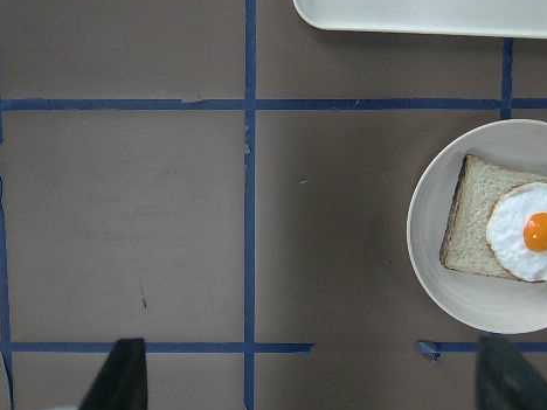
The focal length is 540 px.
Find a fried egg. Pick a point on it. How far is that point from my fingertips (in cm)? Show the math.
Where the fingertips would meet: pixel (305, 351), depth ≈ 16.0 cm
Fried egg: pixel (539, 222), depth ≈ 49.0 cm
Forward = object depth − fingertip depth = 49.0 − 16.0 = 33.0 cm
Right of the fingertips ≈ 23.6 cm
Down from the fingertips ≈ 0.3 cm
Straight-line distance = √(forward² + right² + down²) = √(33.0² + 23.6² + 0.3²) = 40.6 cm
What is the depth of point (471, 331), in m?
0.53
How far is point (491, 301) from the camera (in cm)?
52.1
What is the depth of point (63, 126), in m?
0.52
